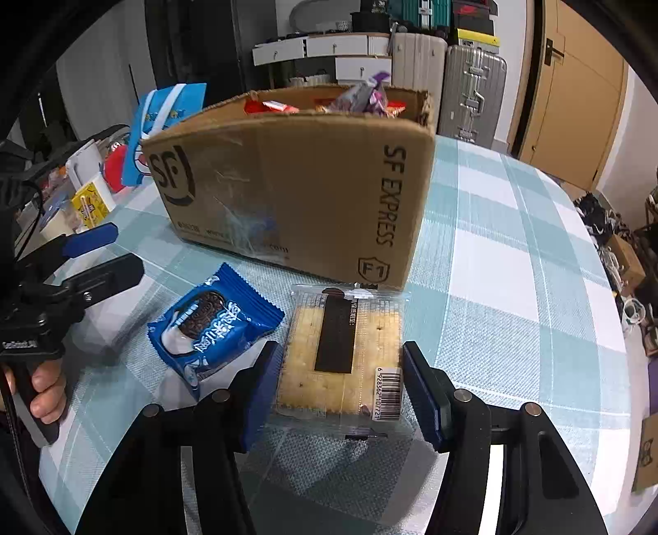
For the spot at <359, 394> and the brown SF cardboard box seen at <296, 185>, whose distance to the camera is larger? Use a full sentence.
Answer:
Of the spot at <359, 394> and the brown SF cardboard box seen at <296, 185>, the more distant from the viewpoint is the brown SF cardboard box seen at <296, 185>.
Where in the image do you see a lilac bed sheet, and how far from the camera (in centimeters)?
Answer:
I can't tell, because I don't see any lilac bed sheet.
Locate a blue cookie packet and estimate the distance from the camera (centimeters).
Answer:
<214, 325>, 13 centimetres
